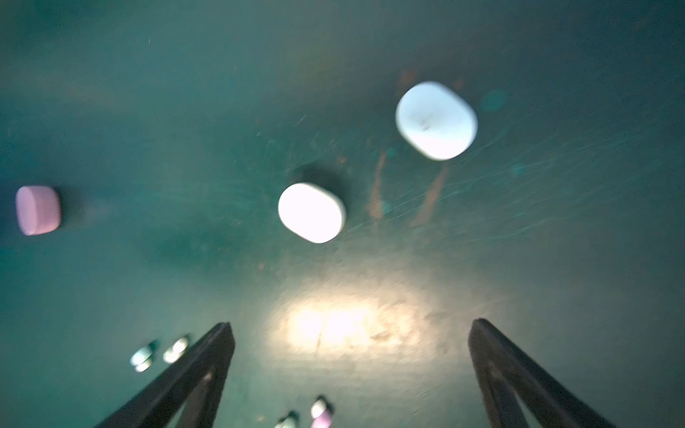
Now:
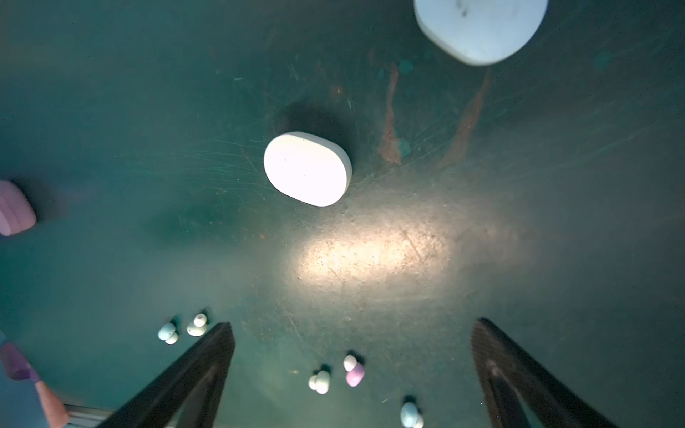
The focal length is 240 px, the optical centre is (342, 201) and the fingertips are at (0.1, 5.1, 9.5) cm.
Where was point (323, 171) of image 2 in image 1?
[323, 215]
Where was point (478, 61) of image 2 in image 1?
[435, 157]
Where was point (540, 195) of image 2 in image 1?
[483, 258]
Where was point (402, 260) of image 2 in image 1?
[377, 303]
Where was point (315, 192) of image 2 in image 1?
[315, 230]
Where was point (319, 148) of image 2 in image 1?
[324, 198]
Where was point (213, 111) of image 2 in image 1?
[247, 160]
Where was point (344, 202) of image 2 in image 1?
[335, 244]
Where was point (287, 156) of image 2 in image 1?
[298, 200]
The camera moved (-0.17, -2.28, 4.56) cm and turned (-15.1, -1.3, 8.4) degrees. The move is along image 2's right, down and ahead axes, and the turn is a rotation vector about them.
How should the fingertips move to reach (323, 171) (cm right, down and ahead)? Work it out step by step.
In image 1: (323, 215)
Lens distortion: small, but non-square pixels can throw off triangulation
Estimated depth ≈ 15.5 cm
Right of the camera ≈ -1.3 cm
Down from the camera ≈ -1.8 cm
From the fingertips = (right, down, depth) − fingertips = (-1.3, -1.8, 15.5) − (0.1, 5.1, 9.5) = (-1.4, -6.9, 6.0) cm
Between the fingers? no
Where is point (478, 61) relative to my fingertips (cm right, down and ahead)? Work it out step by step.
In image 1: (435, 157)
Lens distortion: small
With the camera's turn undone = (435, 157) rotated by (15.1, 1.3, -8.4) degrees = (438, 70)
Disparity in x = 438 − 478 = -40 px
Pixels from centre = 438 − 342 = 96 px
Depth = (focal length × move right − pixels from centre × move ahead) ÷ disparity = (240 × (-0.17) − 96 × 4.56) ÷ (-40) = (-40.8 − 437.76) ÷ (-40) = -478.56 ÷ (-40) = 12.0 cm
Right of the camera ≈ 6.8 cm
Down from the camera ≈ -6.5 cm
From the fingertips = (right, down, depth) − fingertips = (6.8, -6.5, 12.0) − (0.1, 5.1, 9.5) = (6.7, -11.6, 2.5) cm
Between the fingers? no
